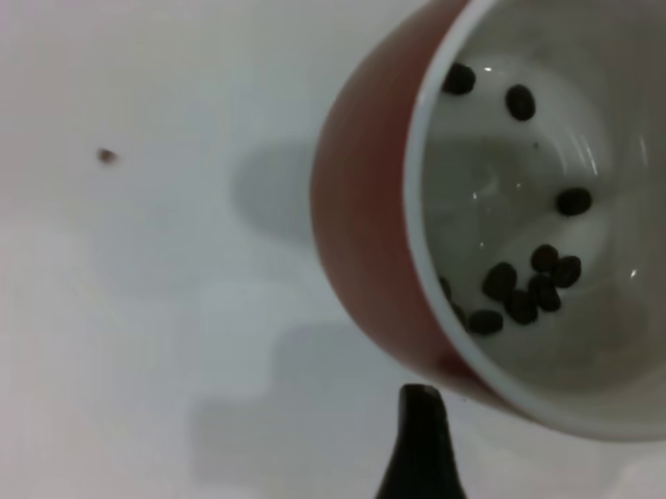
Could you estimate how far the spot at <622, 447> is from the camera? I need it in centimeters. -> Around 19.7 centimeters.
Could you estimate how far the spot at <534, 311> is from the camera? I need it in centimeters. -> Around 18.6 centimeters.
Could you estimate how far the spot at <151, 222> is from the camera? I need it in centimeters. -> Around 17.5 centimeters.
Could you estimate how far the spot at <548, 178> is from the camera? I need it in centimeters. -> Around 18.5 centimeters.
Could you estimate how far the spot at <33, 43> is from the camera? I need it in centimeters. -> Around 16.8 centimeters.
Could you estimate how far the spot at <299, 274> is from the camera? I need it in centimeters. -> Around 18.1 centimeters.
